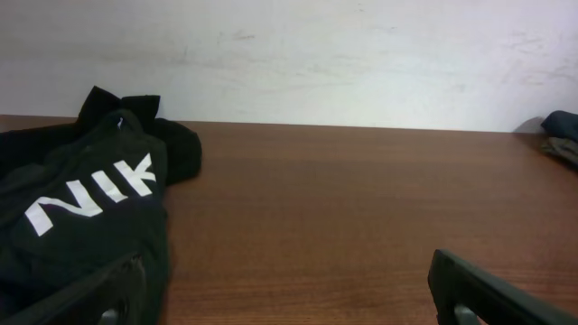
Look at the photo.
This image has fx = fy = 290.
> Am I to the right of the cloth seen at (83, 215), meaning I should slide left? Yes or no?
yes
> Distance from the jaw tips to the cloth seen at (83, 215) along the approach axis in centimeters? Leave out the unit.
18.8
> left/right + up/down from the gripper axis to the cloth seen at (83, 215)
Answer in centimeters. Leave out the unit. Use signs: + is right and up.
[-22.5, -11.9]
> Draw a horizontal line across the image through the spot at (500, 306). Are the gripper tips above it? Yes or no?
yes
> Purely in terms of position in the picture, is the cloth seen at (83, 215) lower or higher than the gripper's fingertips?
higher
